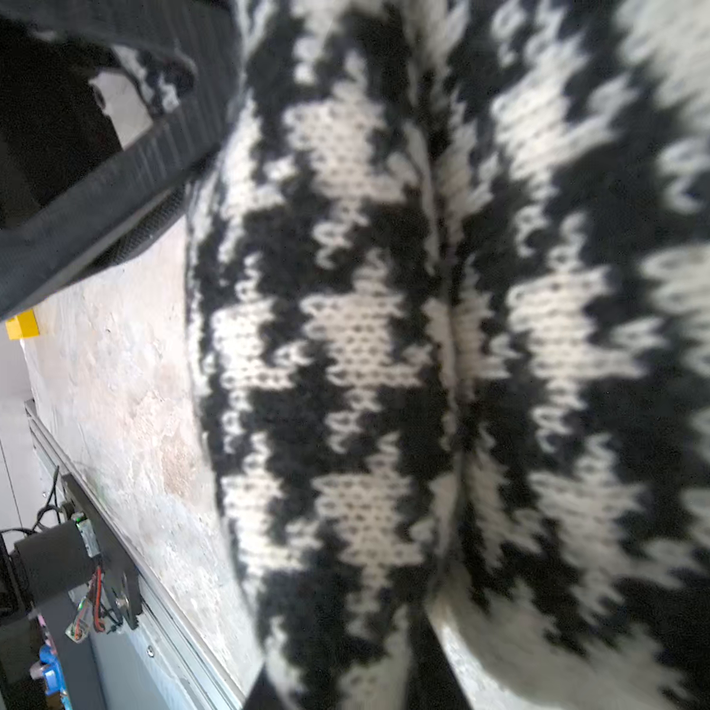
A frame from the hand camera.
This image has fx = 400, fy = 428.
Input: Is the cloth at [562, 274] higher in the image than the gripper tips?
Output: Yes.
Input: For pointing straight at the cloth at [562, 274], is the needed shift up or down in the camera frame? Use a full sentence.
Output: Judging by the wrist camera, the tool tip reaches alignment with the cloth by moving up.
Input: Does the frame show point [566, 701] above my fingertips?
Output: No.
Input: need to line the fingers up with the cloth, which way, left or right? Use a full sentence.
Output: In the photo, the cloth is found to the right of the gripper.
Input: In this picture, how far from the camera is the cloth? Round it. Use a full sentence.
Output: Along the camera's viewing axis, the cloth is 6 cm out.
